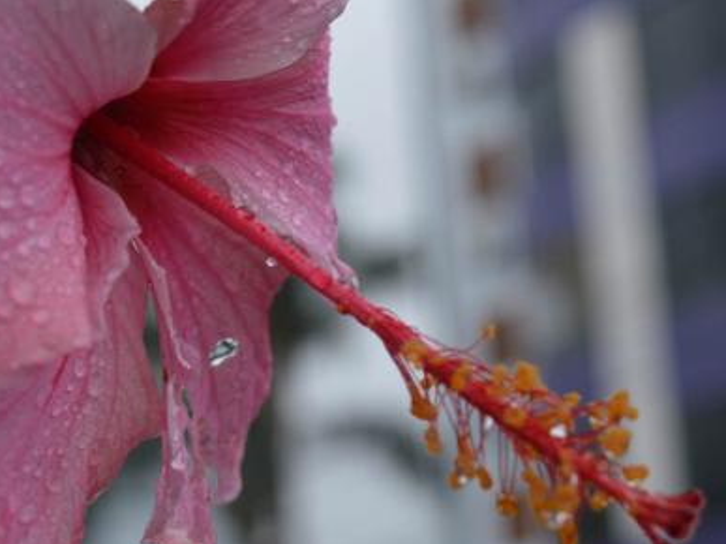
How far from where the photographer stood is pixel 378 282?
14183 mm

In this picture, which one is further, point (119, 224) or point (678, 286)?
point (678, 286)

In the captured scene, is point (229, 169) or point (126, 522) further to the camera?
point (126, 522)

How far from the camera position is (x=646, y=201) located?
44.6 feet

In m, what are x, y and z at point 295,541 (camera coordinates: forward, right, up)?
(16.55, -0.62, -2.46)

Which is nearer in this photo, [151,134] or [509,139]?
[151,134]

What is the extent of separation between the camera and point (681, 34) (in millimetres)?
12856

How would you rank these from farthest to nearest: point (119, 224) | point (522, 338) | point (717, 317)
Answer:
point (522, 338) > point (717, 317) > point (119, 224)

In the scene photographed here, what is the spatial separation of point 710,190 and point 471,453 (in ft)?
40.4

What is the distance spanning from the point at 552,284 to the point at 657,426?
5.67 feet

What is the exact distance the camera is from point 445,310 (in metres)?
17.2

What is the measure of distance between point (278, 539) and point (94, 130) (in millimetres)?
15213

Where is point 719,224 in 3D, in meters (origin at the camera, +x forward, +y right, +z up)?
(12.56, 2.49, 0.34)

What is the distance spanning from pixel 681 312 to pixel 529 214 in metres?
2.10

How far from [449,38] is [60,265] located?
16.8 m

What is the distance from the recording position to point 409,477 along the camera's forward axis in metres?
15.0

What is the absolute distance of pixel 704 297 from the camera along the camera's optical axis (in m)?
12.8

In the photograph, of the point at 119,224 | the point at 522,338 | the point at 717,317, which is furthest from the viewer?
the point at 522,338

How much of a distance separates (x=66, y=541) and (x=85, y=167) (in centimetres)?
12

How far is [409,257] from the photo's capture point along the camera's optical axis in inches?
590

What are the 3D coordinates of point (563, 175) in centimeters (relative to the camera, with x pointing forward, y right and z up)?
(1456, 163, 78)

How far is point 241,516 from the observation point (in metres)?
15.2

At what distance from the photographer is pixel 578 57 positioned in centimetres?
1457
